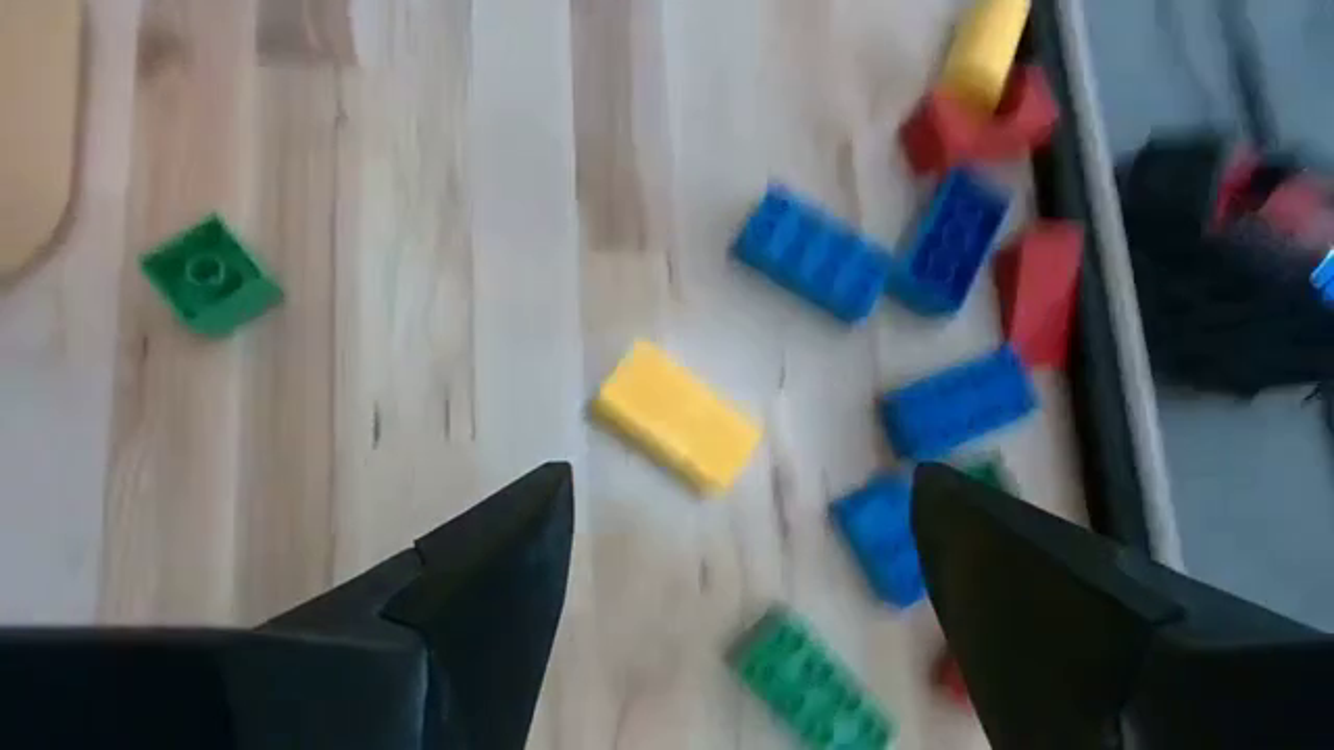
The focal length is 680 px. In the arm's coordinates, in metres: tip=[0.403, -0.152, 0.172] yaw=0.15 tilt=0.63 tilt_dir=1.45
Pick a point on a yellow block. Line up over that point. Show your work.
Yellow block: at (655, 403)
Spot straight below the gripper: (622, 523)
Error right in the image: about 0.009 m
Error up in the image: about 0.043 m
Image right, in the arm's axes = (cos(yaw), sin(yaw)) = (cos(0.15), sin(0.15)) = (0.989, 0.149)
Image up, in the arm's axes = (-sin(yaw), cos(yaw)) = (-0.149, 0.989)
Move = error right * image right + error up * image up = 0.009 * (0.989, 0.149) + 0.043 * (-0.149, 0.989) = (0.002, 0.044) m
Target = tip + move = (0.403, -0.152) + (0.002, 0.044) = (0.405, -0.108) m
Length of the move = sqrt(0.002^2 + 0.044^2) = 0.044 m
Already lined up (within 0.02 m)? 0.044 >= 0.02, so no
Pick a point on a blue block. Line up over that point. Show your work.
Blue block: at (799, 246)
Spot straight below the gripper: (622, 523)
Error right in the image: about 0.070 m
Error up in the image: about 0.114 m
Image right, in the arm's axes = (cos(yaw), sin(yaw)) = (cos(0.15), sin(0.15)) = (0.989, 0.149)
Image up, in the arm's axes = (-sin(yaw), cos(yaw)) = (-0.149, 0.989)
Move = error right * image right + error up * image up = 0.070 * (0.989, 0.149) + 0.114 * (-0.149, 0.989) = (0.052, 0.123) m
Target = tip + move = (0.403, -0.152) + (0.052, 0.123) = (0.455, -0.029) m
Length of the move = sqrt(0.052^2 + 0.123^2) = 0.134 m
Already lined up (within 0.02 m)? 0.134 >= 0.02, so no
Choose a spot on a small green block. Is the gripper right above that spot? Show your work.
Small green block: at (215, 284)
Spot straight below the gripper: (622, 523)
Error right in the image: about -0.152 m
Error up in the image: about 0.081 m
Image right, in the arm's axes = (cos(yaw), sin(yaw)) = (cos(0.15), sin(0.15)) = (0.989, 0.149)
Image up, in the arm's axes = (-sin(yaw), cos(yaw)) = (-0.149, 0.989)
Move = error right * image right + error up * image up = -0.152 * (0.989, 0.149) + 0.081 * (-0.149, 0.989) = (-0.162, 0.057) m
Target = tip + move = (0.403, -0.152) + (-0.162, 0.057) = (0.241, -0.095) m
Length of the move = sqrt((-0.162)^2 + 0.057^2) = 0.172 m
Lined up (within 0.02 m)? 0.172 >= 0.02, so no
